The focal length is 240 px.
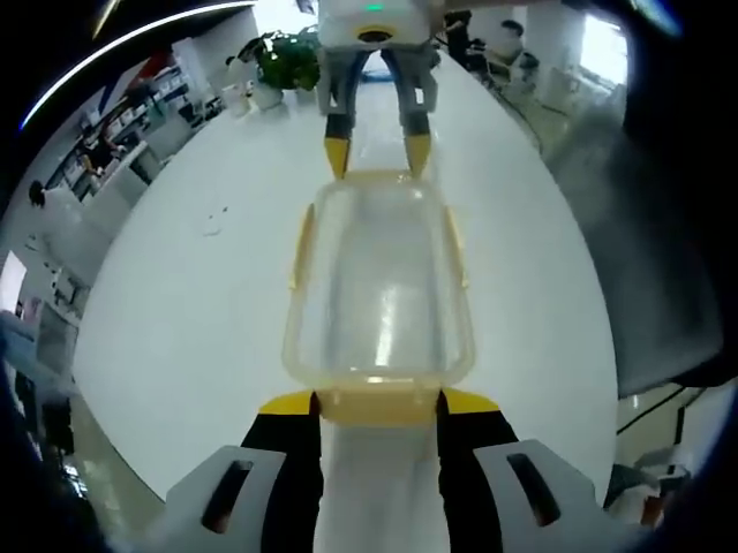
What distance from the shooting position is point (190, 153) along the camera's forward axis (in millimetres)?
607

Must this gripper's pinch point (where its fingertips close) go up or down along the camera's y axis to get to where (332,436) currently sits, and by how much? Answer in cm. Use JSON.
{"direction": "down", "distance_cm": 9.8}

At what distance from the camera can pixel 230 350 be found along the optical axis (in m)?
0.242

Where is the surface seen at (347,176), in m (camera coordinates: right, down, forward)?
(-0.026, -0.093, 0.213)

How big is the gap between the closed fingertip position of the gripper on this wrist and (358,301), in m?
0.098

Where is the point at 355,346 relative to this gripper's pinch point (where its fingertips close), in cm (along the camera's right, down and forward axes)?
(-1.4, 0.8, 7.5)

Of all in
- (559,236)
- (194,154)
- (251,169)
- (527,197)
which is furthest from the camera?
(194,154)

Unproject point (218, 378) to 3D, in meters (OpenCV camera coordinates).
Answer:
(-0.185, 0.119, 0.226)

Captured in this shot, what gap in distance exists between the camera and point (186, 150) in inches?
25.48

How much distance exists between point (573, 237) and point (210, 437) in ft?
1.788

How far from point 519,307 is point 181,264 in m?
0.502

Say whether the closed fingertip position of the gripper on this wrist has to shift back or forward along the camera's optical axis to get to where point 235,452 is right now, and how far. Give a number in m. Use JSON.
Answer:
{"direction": "back", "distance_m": 0.074}

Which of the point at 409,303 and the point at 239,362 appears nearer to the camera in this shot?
the point at 409,303

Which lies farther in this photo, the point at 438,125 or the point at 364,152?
the point at 438,125

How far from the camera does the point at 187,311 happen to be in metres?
0.275

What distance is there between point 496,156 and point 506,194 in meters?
0.111

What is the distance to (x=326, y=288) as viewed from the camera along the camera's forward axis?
0.734 feet

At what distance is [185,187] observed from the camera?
469 mm

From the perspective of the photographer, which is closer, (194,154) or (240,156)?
(240,156)

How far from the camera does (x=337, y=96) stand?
0.160 m

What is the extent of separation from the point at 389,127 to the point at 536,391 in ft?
1.713

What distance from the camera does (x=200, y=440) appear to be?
0.185 m

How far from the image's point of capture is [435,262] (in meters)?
0.232

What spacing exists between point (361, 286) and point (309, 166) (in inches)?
11.44

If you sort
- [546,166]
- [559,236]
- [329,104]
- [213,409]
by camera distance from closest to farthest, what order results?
[329,104], [213,409], [559,236], [546,166]

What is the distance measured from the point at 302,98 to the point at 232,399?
0.885 m

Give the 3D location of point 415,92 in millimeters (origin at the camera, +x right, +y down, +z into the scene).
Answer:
(32, -150, 155)
